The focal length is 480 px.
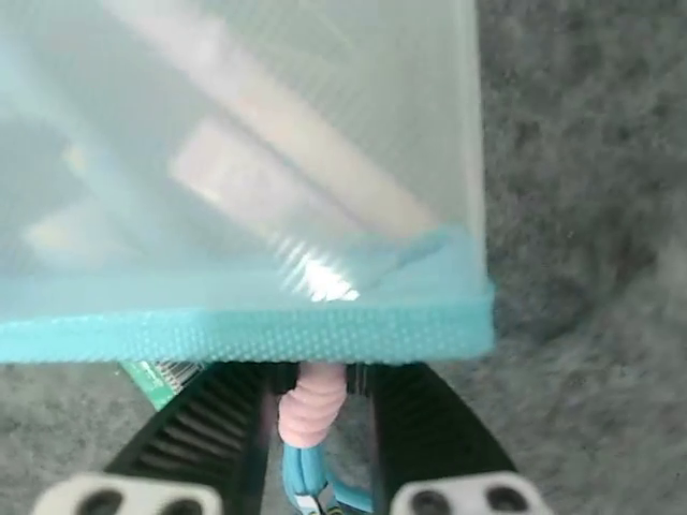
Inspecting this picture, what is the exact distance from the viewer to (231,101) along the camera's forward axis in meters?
0.112

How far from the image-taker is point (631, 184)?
0.118 m

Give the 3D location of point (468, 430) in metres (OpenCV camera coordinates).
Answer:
(0.021, 0.032, 0.090)

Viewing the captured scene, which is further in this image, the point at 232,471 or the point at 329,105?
the point at 329,105

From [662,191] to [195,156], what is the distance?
0.371 ft

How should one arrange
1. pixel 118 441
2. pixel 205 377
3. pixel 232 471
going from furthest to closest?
pixel 118 441 > pixel 205 377 > pixel 232 471

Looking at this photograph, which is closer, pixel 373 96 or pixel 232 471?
pixel 232 471

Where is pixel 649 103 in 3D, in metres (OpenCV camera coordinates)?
(0.068, -0.035, 0.111)

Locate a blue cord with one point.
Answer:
(306,471)

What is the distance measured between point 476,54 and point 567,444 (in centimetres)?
11.4

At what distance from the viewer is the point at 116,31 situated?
0.350 ft

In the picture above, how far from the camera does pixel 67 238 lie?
0.410 ft

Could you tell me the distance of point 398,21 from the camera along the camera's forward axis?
0.107 metres

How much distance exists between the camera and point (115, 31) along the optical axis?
107mm

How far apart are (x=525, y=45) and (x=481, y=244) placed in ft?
0.153

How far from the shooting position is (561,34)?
0.350 feet

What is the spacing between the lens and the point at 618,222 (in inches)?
4.77

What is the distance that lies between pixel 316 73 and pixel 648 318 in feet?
0.351
